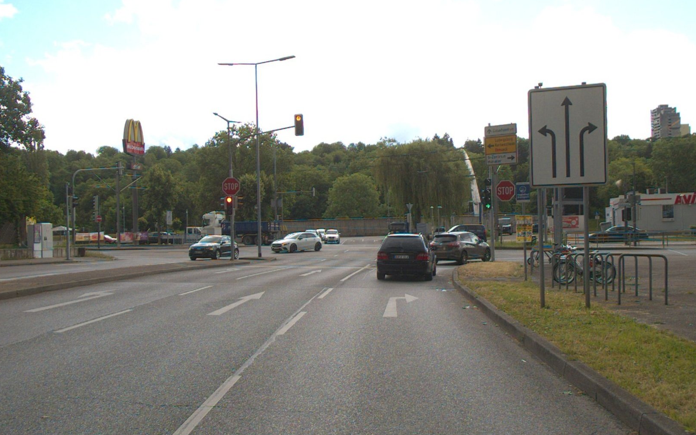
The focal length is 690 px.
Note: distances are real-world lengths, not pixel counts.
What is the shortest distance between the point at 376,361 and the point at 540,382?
1896mm

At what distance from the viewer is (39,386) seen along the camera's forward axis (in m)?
6.67

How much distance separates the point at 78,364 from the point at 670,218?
80673mm

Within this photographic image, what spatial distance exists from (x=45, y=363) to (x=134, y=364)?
1055 millimetres

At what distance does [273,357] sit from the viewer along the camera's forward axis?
26.7 feet

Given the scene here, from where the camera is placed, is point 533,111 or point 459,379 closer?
point 459,379

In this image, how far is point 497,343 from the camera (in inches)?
364

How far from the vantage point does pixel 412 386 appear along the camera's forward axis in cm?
673

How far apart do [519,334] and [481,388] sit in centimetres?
317

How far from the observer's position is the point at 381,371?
24.1ft

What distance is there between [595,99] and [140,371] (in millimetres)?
8228

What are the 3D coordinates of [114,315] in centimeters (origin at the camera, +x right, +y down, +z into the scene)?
(-407, 164, 1210)

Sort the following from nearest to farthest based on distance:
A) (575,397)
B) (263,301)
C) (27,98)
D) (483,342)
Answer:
(575,397) < (483,342) < (263,301) < (27,98)

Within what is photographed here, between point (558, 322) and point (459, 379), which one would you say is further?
point (558, 322)

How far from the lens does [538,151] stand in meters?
11.7

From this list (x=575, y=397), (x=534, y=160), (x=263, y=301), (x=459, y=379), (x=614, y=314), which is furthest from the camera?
(x=263, y=301)

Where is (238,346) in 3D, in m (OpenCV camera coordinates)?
(-1.43, 1.60, 8.99)

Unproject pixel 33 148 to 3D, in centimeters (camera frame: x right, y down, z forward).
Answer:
(-1833, -383, 4050)

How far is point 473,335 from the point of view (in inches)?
393

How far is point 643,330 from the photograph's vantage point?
29.6 ft

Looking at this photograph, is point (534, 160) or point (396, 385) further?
point (534, 160)

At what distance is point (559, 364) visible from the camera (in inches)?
300

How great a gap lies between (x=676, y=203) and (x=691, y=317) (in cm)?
7471
